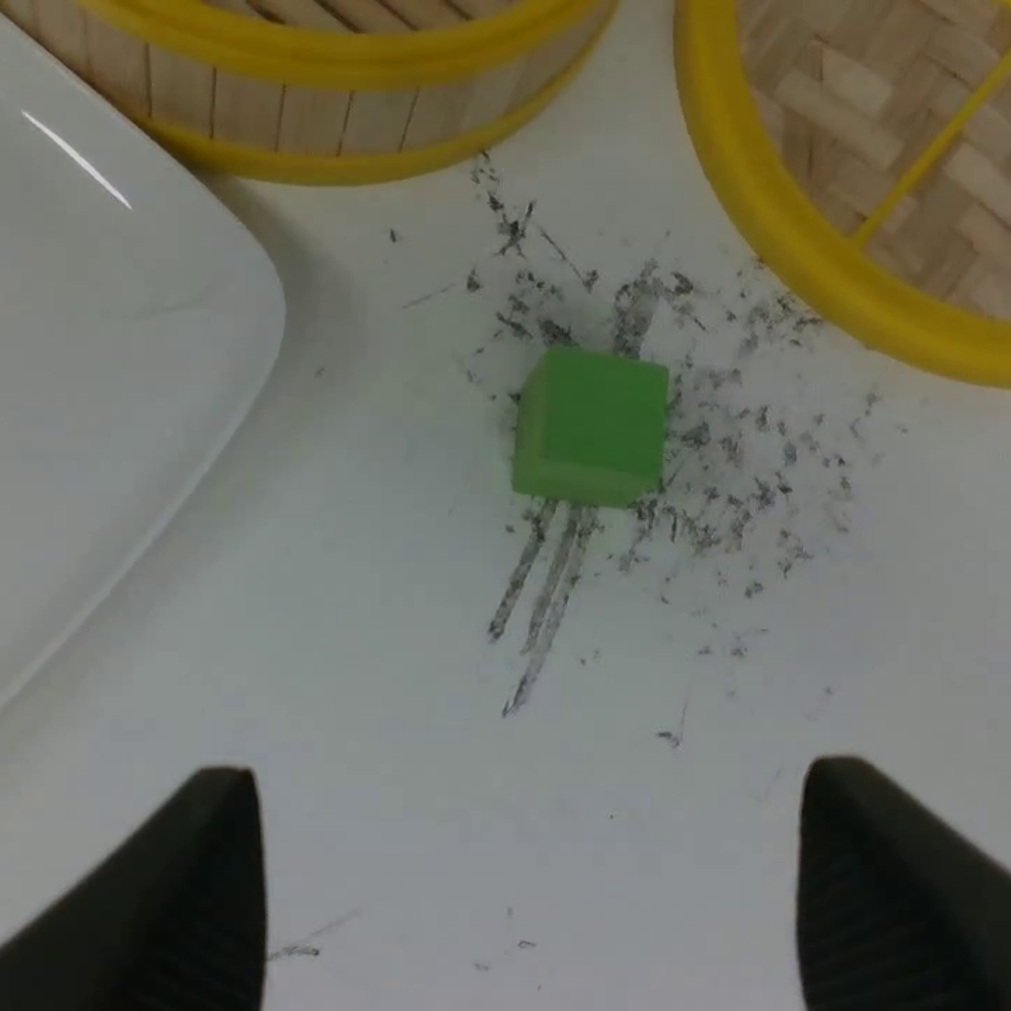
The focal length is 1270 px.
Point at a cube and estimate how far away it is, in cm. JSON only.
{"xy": [594, 395], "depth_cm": 35.3}
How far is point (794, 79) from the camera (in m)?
0.41
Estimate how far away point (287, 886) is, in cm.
33.5
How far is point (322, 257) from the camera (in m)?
0.38
